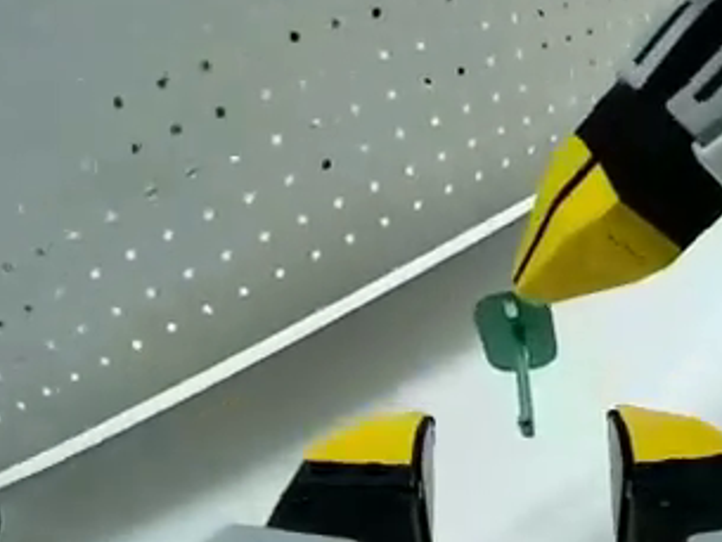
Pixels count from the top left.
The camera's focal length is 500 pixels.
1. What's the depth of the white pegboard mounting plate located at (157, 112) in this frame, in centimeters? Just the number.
23.9
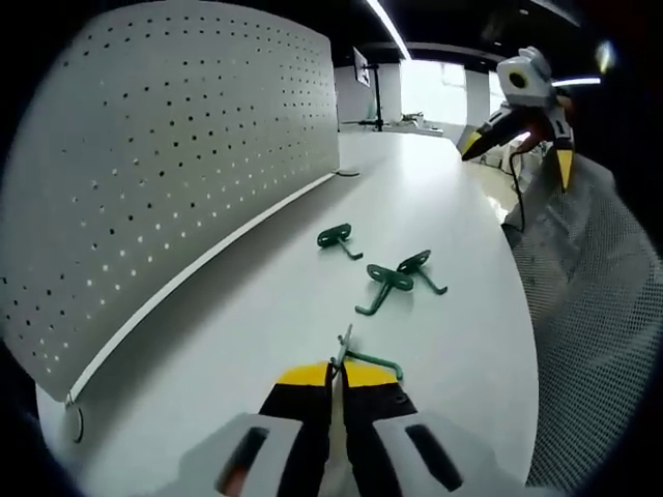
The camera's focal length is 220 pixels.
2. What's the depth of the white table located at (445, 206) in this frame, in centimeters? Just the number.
33.3
